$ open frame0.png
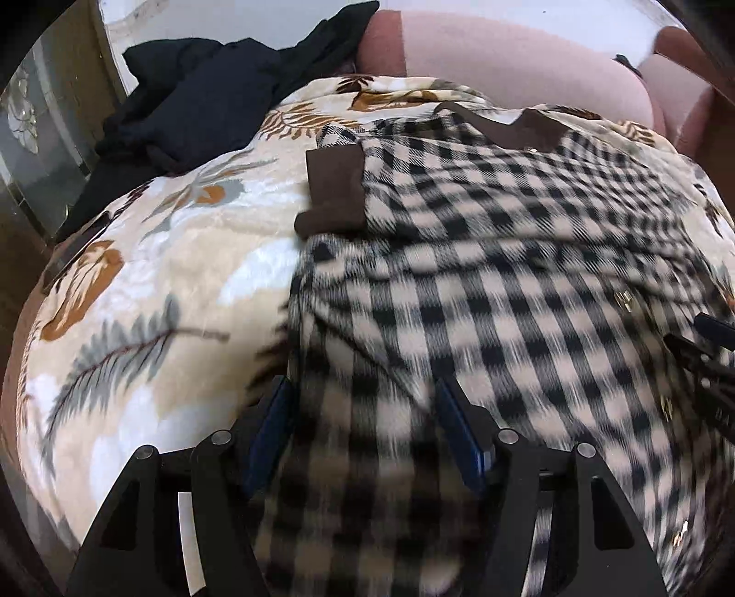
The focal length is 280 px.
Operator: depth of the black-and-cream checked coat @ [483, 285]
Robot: Close to 147mm.
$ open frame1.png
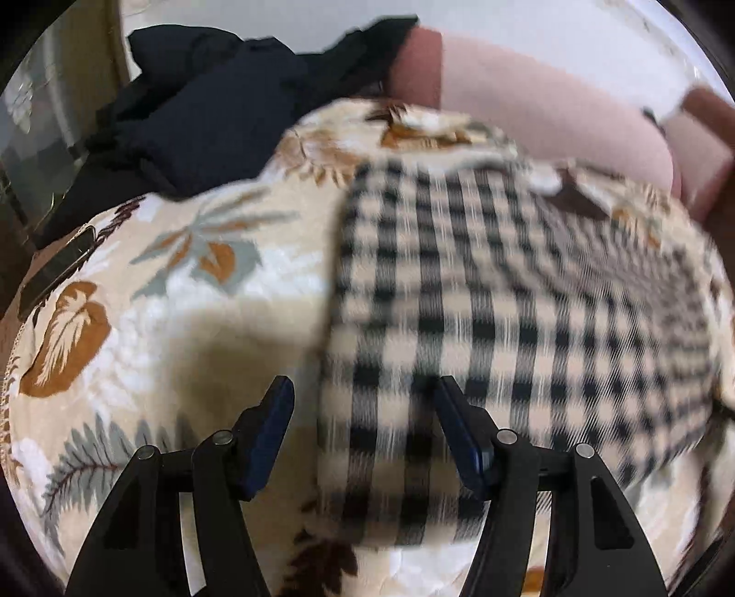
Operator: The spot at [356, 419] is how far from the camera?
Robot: It's 117mm away.
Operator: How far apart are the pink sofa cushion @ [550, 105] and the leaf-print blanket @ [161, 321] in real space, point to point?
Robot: It's about 641mm.
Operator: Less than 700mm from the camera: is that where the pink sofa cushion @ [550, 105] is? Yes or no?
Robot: yes
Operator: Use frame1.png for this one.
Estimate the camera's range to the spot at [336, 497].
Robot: Close to 105mm.
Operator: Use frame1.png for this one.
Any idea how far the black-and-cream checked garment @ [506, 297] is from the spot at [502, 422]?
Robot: About 65mm, straight-line.
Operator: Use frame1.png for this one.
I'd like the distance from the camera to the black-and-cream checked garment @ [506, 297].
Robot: The depth is 137mm.
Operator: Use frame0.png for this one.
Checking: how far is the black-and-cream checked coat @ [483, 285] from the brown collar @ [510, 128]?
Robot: Looks like 258mm.
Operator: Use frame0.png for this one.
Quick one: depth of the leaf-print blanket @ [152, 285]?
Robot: I'd say 171mm.
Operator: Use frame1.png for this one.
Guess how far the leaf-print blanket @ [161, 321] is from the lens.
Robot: Its depth is about 157mm.
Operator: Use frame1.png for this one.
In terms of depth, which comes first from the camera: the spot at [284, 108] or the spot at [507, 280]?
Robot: I'd say the spot at [507, 280].
